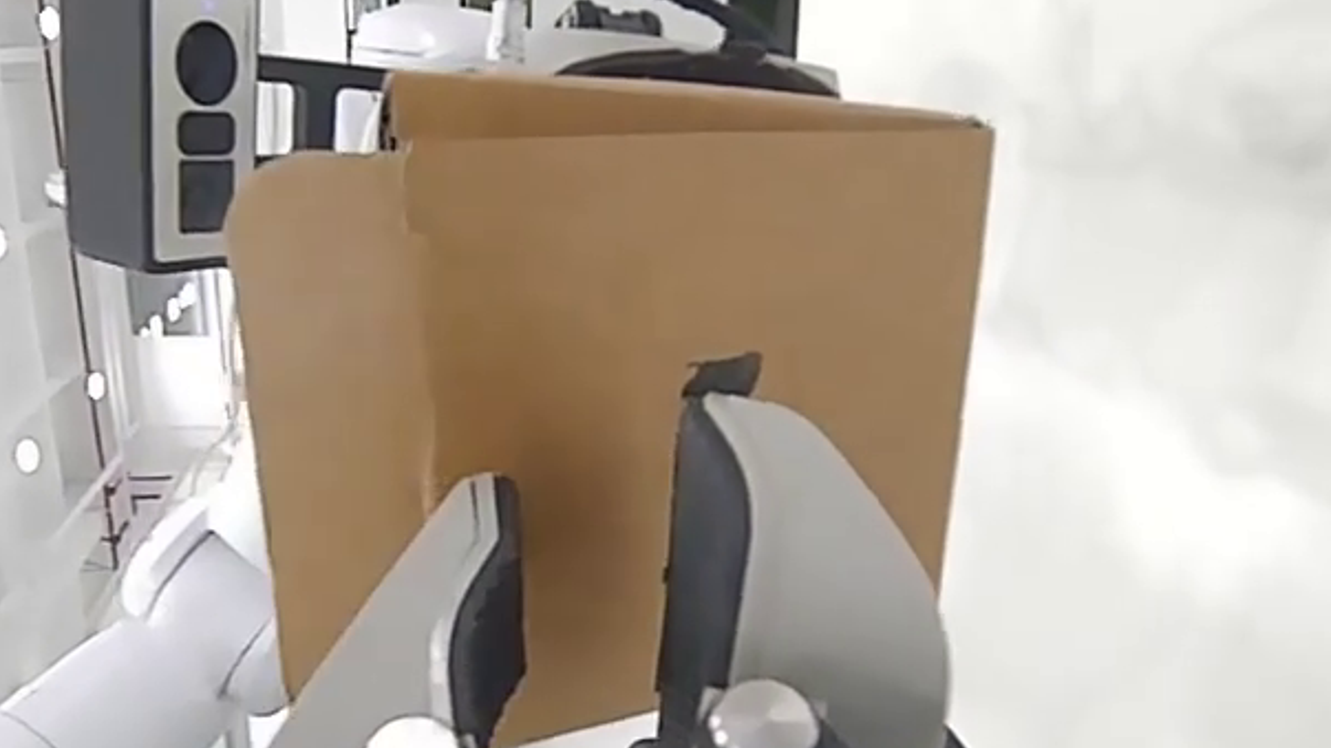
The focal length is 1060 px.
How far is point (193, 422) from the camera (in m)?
6.13
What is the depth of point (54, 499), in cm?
566.2
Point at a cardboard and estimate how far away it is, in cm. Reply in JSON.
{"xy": [508, 294], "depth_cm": 13.0}
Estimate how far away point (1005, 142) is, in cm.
39.3
